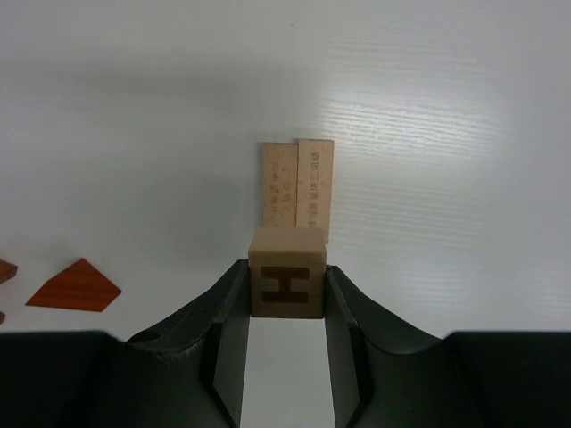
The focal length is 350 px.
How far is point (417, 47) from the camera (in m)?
0.232
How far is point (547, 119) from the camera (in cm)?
24.3
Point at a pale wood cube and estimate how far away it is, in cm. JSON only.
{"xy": [286, 256], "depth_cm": 13.0}
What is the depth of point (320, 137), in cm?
25.0
